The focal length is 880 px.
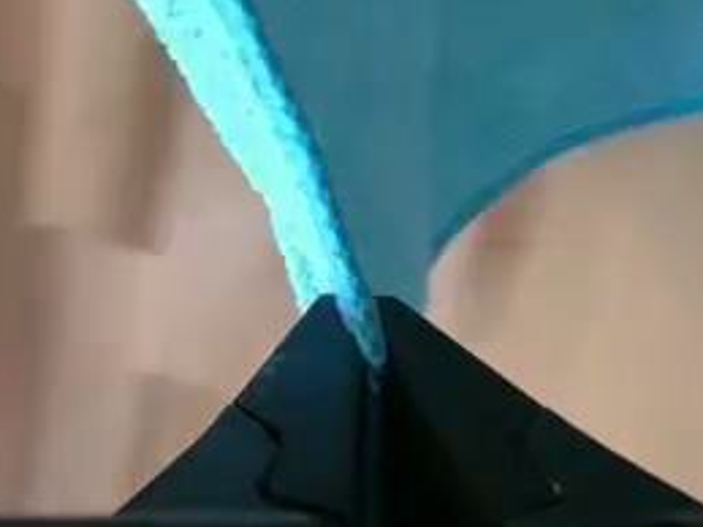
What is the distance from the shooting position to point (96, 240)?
262mm

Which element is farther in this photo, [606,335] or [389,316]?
[606,335]

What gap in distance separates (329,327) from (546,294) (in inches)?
6.41

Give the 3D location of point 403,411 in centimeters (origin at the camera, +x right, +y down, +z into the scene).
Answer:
(0.5, 1.3, 8.3)

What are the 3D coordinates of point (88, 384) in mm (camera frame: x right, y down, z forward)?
(-84, 38, 278)

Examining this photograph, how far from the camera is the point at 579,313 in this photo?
0.248 meters

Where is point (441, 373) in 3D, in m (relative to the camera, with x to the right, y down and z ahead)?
(0.008, 0.010, 0.084)

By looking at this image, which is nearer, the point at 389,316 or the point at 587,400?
the point at 389,316

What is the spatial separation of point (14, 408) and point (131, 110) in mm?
110

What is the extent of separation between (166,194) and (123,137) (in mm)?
21

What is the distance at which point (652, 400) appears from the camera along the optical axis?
0.253 metres

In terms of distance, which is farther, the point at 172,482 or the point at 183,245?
the point at 183,245

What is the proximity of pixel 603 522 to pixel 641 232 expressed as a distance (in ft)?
0.627

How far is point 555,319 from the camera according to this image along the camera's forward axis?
0.249 meters

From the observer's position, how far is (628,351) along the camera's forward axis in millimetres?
250

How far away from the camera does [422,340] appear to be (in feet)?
0.302

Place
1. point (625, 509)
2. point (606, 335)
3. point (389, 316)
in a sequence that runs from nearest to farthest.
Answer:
point (625, 509), point (389, 316), point (606, 335)

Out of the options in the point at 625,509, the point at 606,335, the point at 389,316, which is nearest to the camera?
the point at 625,509

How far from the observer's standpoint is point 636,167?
23.3 cm

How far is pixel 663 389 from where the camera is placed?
0.826ft

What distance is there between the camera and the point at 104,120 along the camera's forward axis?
0.817 ft
